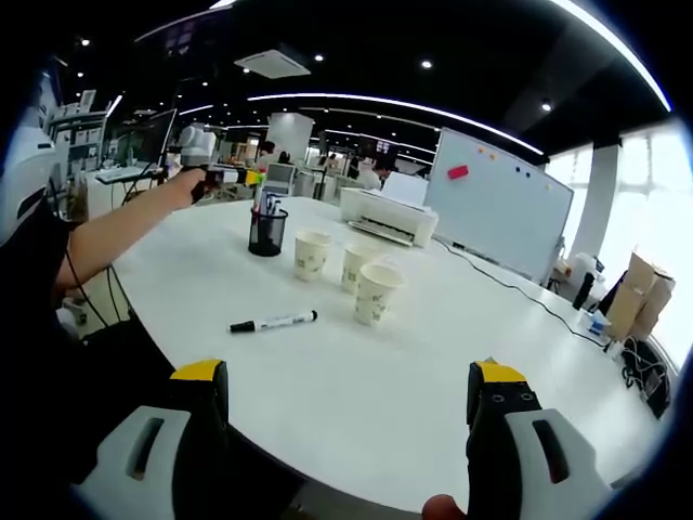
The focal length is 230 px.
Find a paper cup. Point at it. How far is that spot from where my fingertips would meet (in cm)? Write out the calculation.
Where the fingertips would meet: pixel (368, 354), depth ≈ 12.8 cm
Paper cup: pixel (371, 291), depth ≈ 33.7 cm
Forward = object depth − fingertip depth = 33.7 − 12.8 = 20.9 cm
Right of the fingertips ≈ 2.3 cm
Down from the fingertips ≈ -1.1 cm
Distance = √(forward² + right² + down²) = √(20.9² + 2.3² + (-1.1)²) = 21.1 cm
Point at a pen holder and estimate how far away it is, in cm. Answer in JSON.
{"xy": [265, 241], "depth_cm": 48.6}
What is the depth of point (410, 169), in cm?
492.4
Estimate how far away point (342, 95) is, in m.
3.572
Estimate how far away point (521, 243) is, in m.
1.018
